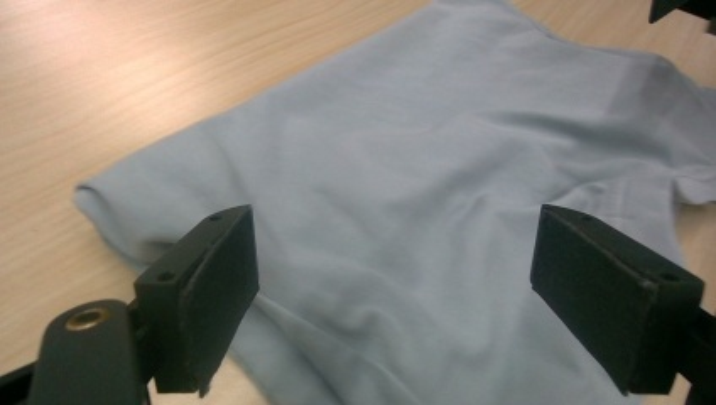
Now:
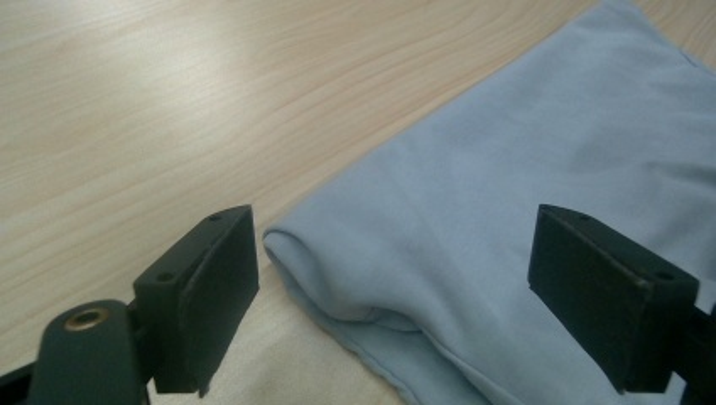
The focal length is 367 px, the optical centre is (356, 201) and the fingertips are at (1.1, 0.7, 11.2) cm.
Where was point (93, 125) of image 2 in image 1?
out of view
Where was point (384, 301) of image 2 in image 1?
[163, 235]
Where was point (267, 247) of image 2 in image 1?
[75, 203]
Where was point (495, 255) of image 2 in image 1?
[305, 200]
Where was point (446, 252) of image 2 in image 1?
[251, 197]
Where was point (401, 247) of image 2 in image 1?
[198, 193]
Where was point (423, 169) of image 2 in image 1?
[253, 132]
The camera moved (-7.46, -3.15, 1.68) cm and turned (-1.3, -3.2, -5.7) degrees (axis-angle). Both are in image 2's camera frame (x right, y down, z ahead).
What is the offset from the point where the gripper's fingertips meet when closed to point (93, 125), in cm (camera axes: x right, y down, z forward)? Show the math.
In image 1: out of view, so can't triangulate
Depth ≈ 18.9 cm
Right of the camera ≈ -13.7 cm
Down from the camera ≈ -4.0 cm
From the fingertips = (right, down, depth) − fingertips = (-13.7, -4.0, 18.9) − (1.1, 0.7, 11.2) = (-14.8, -4.7, 7.7) cm
Is that point where the fingertips would close? no
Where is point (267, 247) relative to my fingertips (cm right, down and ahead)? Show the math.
In image 1: (75, 203)
Lens distortion: small
Corrected for the turn = (75, 203) rotated by (1.3, 3.2, 5.7) degrees = (107, 169)
Disparity in x = 107 − 267 = -160 px
Pixels from centre = 107 − 356 = -249 px
Depth = (focal length × move right − pixels from centre × move ahead) ÷ disparity = (367 × (-7.46) − (-249) × 1.68) ÷ (-160) = (-2737.82 − (-418.32)) ÷ (-160) = -2319.5 ÷ (-160) = 14.5 cm
Right of the camera = (x − centre x) × depth ÷ focal length = (267 − 356) × 14.5 ÷ 367 = -3.5 cm
Down from the camera = (y − centre y) × depth ÷ focal length = (247 − 201) × 14.5 ÷ 367 = 1.8 cm
From the fingertips = (right, down, depth) − fingertips = (-3.5, 1.8, 14.5) − (1.1, 0.7, 11.2) = (-4.6, 1.1, 3.3) cm
Is that point where the fingertips would close? no
